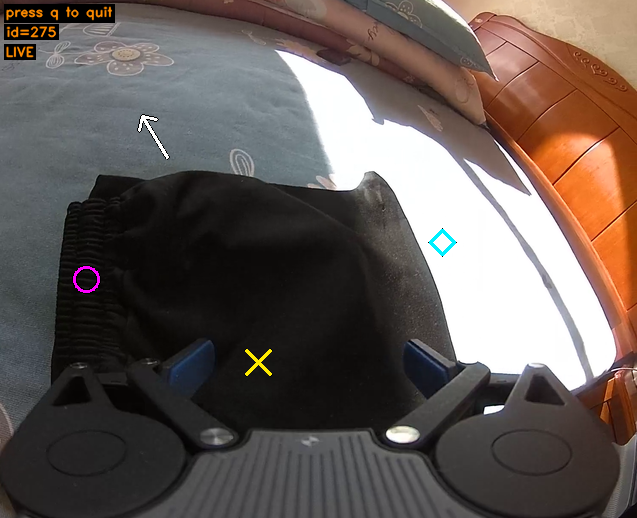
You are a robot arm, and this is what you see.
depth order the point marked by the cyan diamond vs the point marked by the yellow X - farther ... point marked by the cyan diamond
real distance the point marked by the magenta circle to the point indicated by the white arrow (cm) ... 24.8
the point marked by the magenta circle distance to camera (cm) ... 15.4
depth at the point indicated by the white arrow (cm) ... 30.9
